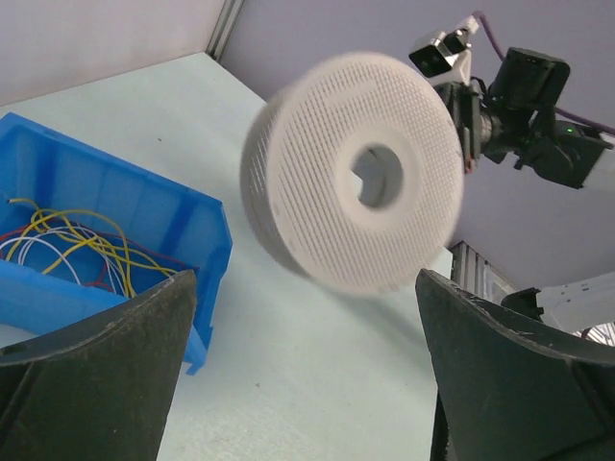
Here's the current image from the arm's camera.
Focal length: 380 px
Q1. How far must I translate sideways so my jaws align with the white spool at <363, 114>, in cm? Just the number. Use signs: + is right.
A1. +4.4

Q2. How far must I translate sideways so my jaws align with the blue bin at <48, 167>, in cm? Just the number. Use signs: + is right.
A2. -25.4

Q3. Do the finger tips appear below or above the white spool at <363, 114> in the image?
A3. below

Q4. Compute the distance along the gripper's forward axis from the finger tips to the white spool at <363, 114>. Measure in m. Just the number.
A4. 0.178

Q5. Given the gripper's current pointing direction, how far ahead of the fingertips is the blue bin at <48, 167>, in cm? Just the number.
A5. 20.1

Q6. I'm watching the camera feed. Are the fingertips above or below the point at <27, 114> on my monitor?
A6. below

